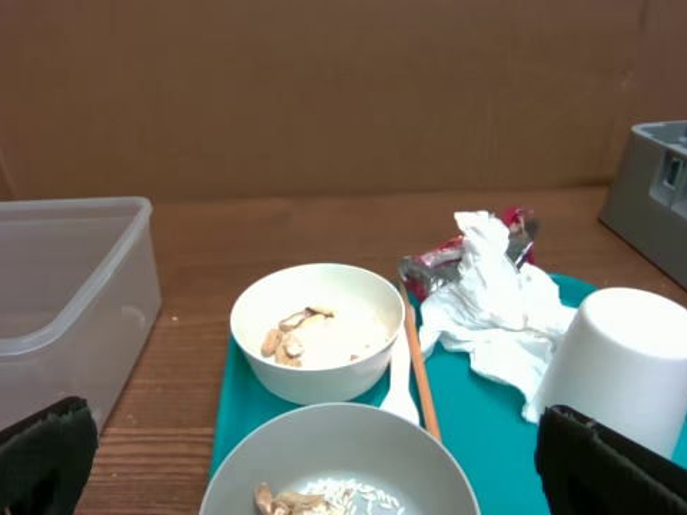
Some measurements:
Query: If the cup at 623,371 were stacked directly on top of the slim wooden stick at 425,398, which way would the cup at 623,371 have to shift sideways in the image: left or right?
Result: left
Query: Suppose a hand passes sideways just in front of the lens, blocking the slim wooden stick at 425,398 earlier than the cup at 623,371. From which side, right or left, did it enter?
Result: left
